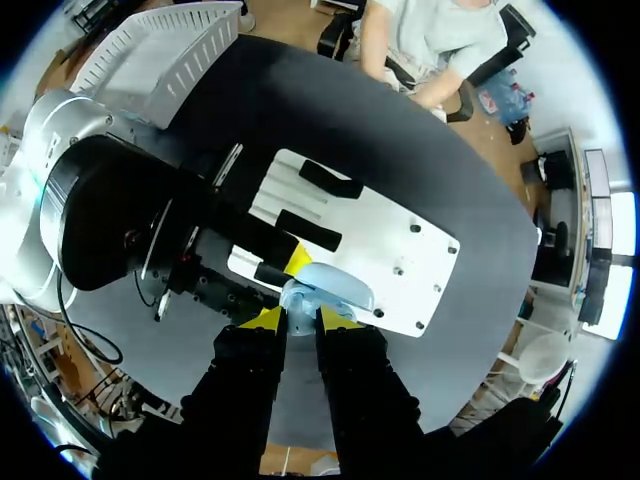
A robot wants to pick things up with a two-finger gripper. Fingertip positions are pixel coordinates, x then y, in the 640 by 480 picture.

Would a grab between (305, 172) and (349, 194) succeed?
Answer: No

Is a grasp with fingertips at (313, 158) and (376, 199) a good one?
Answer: No

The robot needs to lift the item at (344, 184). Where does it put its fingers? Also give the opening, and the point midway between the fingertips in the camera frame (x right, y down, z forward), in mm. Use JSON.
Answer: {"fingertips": [[319, 199], [335, 167]], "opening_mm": 43, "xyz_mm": [22, -58, 236]}

